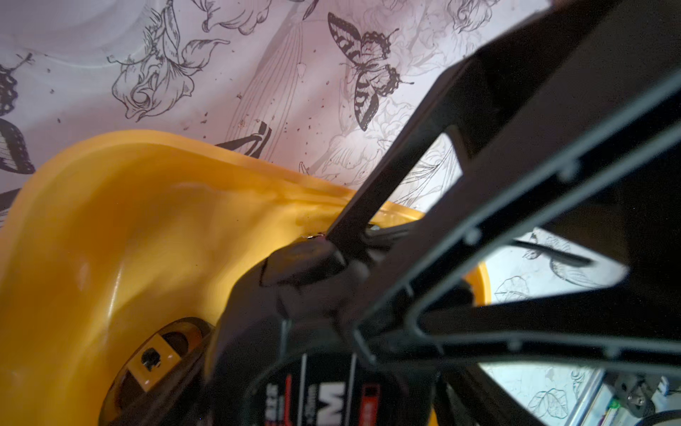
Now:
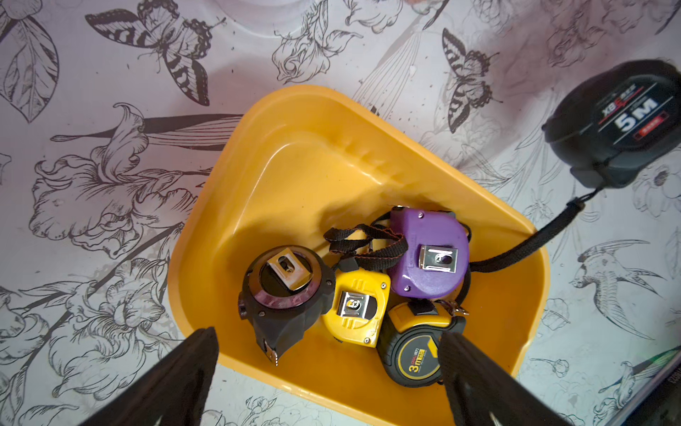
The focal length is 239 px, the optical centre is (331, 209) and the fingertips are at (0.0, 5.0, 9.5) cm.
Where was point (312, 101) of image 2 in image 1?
[134, 149]
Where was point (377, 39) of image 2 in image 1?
[248, 41]
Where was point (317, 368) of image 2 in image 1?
out of view
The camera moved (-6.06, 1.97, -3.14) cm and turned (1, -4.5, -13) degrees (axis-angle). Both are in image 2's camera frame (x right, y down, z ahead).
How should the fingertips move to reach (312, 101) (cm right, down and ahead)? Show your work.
In image 1: (134, 149)
Lens distortion: small
Corrected for the turn = (134, 149) rotated by (-1, 4.5, 13) degrees = (181, 119)
Disparity in x = 181 - 312 = -131 px
Pixels from centre = 181 - 331 = -150 px
Depth = (focal length * move right - pixels from centre * move ahead) / disparity = (239 * (-6.06) - (-150) * (-3.14)) / (-131) = (-1448.34 - 471) / (-131) = -1919.34 / (-131) = 14.7 cm
Right of the camera ≈ -1.2 cm
Down from the camera ≈ -6.2 cm
From the fingertips = (right, down, depth) - fingertips = (-1.2, -6.2, 14.7) - (0.0, 5.0, 9.5) = (-1.2, -11.2, 5.2) cm
Between the fingers? no
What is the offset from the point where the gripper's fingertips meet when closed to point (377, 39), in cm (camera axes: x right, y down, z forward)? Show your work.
In image 1: (248, 41)
Lens distortion: small
Corrected for the turn = (248, 41) rotated by (-1, 4.5, 13) degrees = (307, 38)
Disparity in x = 307 - 377 = -70 px
Pixels from centre = 307 - 331 = -24 px
Depth = (focal length * move right - pixels from centre * move ahead) / disparity = (239 * (-6.06) - (-24) * (-3.14)) / (-70) = (-1448.34 - 75.36) / (-70) = -1523.7 / (-70) = 21.8 cm
Right of the camera ≈ 4.2 cm
Down from the camera ≈ -14.5 cm
From the fingertips = (right, down, depth) - fingertips = (4.2, -14.5, 21.8) - (0.0, 5.0, 9.5) = (4.2, -19.5, 12.3) cm
Between the fingers? no
